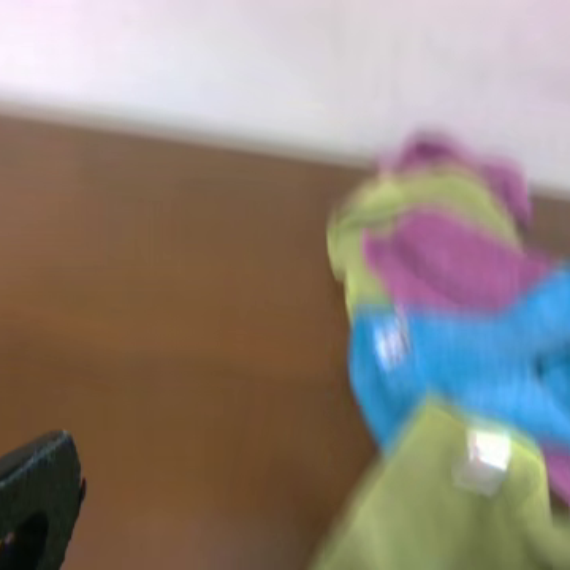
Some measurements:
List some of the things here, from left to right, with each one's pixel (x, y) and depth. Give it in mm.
1. green cloth: [376, 206]; 486 mm
2. purple cloth: [429, 258]; 405 mm
3. purple cloth: [504, 178]; 547 mm

